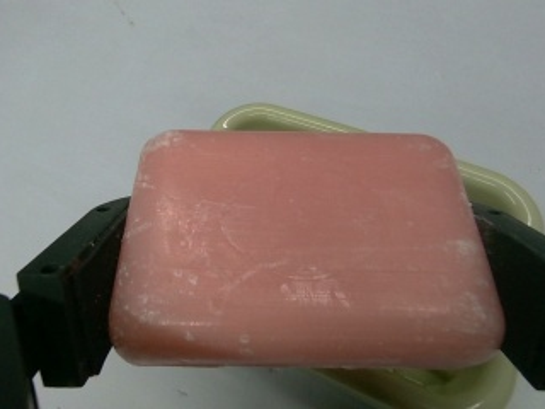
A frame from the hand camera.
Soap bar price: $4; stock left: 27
- What's farther from the viewpoint: the spot at 424,65 or the spot at 304,343? Format: JSON
- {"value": "spot at 424,65"}
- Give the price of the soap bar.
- $4
- the depth at the spot at 106,220 in centimeters? Format: JSON
- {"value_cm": 8.0}
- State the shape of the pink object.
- Rectangular with rounded corners
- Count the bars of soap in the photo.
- One
- Out of the pink soap bar at 302,251 and the pale green soap dish at 499,181, which is closer in? Format: JSON
- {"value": "pink soap bar"}
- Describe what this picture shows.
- A pink bar of soap is held between two black gripper fingers above a pale green dish on a white surface.
